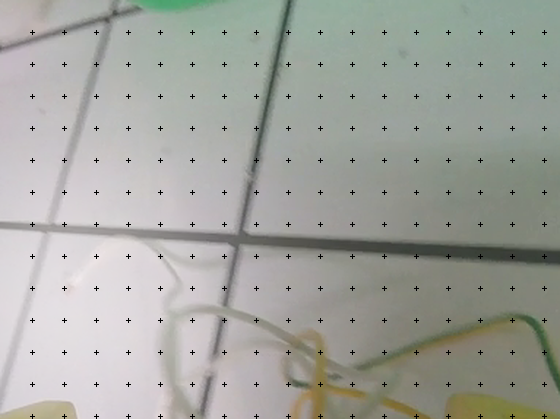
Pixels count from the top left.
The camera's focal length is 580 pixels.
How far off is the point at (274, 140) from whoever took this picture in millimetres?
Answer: about 181 mm
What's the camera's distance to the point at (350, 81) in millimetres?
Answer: about 172 mm
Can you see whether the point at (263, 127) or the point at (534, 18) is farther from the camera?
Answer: the point at (263, 127)
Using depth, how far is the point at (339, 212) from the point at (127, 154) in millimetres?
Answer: about 98 mm
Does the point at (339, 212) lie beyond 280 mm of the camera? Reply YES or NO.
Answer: NO
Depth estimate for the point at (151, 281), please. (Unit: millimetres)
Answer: about 191 mm
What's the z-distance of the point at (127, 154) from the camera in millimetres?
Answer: about 219 mm
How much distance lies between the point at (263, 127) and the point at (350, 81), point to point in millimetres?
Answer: about 31 mm
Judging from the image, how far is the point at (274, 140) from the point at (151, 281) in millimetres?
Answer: about 62 mm
